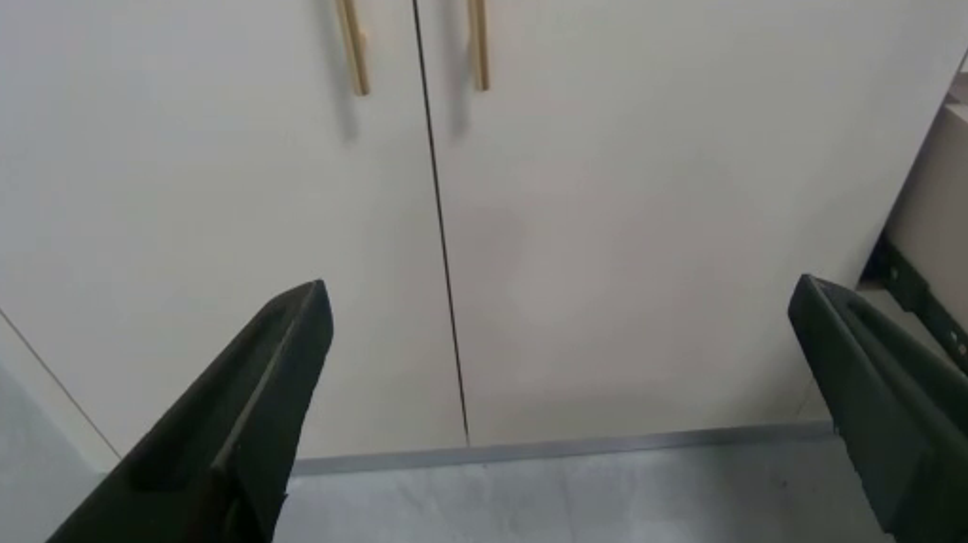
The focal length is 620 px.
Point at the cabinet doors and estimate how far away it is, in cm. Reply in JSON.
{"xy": [675, 188], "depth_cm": 51.8}
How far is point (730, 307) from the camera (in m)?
0.623
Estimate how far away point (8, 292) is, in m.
0.521
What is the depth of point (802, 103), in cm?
47.6
